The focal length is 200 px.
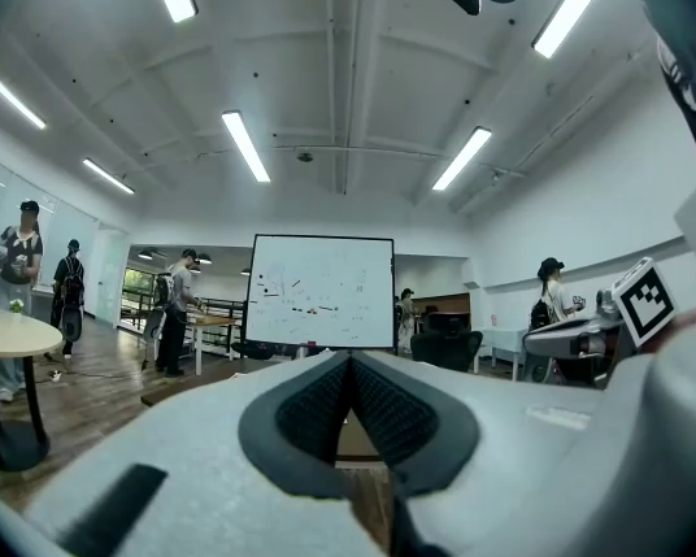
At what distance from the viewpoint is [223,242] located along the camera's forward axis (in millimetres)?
3351

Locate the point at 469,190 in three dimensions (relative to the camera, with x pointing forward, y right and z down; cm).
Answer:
(317.5, 234.3, -165.1)

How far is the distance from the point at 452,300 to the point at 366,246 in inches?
156.82

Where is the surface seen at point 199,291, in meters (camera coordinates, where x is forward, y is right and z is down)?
(4.588, -4.025, 0.430)

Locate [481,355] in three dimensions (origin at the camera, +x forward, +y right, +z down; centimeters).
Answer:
(332.3, 257.5, 154.2)

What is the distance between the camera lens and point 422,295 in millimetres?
4888

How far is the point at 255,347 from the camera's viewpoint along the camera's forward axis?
2.64 metres

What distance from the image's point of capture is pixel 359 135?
219.3cm

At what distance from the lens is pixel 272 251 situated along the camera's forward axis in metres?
1.54

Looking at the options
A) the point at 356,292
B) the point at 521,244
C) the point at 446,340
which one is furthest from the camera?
the point at 521,244

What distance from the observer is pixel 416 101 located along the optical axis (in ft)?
5.73

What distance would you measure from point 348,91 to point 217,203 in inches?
131.77

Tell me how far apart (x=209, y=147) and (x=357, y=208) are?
117.52 inches

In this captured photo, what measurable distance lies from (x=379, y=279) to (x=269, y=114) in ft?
8.79

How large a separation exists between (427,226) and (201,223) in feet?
15.15

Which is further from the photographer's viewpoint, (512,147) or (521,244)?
(521,244)

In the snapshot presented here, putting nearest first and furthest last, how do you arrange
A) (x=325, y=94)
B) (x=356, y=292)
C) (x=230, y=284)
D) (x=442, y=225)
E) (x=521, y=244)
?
(x=356, y=292), (x=325, y=94), (x=521, y=244), (x=442, y=225), (x=230, y=284)

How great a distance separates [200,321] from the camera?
2.41m

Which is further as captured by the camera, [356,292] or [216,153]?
[216,153]

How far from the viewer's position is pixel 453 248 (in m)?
3.65

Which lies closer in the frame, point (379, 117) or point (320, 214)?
point (379, 117)

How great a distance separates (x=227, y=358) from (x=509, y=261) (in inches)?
207.48

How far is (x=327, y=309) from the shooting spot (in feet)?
4.92
